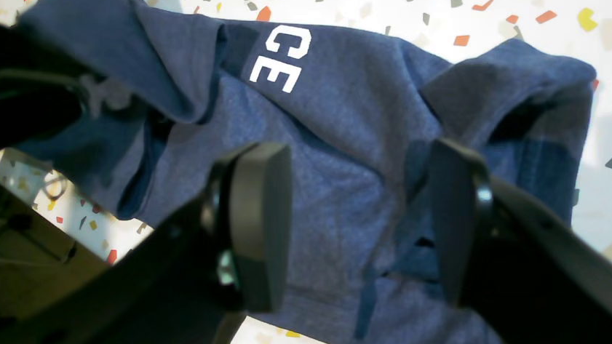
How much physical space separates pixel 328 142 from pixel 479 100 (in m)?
0.099

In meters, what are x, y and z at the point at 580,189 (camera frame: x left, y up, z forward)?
(-0.145, -0.009, 0.193)

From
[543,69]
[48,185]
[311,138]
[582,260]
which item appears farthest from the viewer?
[48,185]

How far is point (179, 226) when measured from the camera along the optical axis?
0.084 meters

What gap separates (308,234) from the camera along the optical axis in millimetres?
255

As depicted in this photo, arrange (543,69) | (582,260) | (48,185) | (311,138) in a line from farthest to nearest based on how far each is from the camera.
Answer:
1. (48,185)
2. (311,138)
3. (543,69)
4. (582,260)

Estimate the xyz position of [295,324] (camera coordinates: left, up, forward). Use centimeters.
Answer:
(0.5, -9.6, 25.4)

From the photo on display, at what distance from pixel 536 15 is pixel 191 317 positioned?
23.7cm

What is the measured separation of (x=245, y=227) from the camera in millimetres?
83

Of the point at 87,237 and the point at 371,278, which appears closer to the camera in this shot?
the point at 371,278

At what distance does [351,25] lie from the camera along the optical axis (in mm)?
270

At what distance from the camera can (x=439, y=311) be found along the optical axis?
21.1 centimetres

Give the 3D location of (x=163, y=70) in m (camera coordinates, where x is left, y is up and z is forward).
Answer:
(0.106, 0.077, 0.317)

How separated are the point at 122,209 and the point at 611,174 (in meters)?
0.337

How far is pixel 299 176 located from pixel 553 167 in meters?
0.151

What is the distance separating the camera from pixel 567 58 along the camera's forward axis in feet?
0.657

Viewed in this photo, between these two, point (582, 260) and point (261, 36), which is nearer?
point (582, 260)

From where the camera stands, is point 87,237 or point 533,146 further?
point 87,237

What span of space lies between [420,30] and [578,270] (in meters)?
0.218

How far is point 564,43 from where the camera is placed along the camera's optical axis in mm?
207

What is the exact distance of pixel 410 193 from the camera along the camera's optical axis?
0.230 metres

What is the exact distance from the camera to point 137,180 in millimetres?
335

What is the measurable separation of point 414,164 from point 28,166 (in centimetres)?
37.5
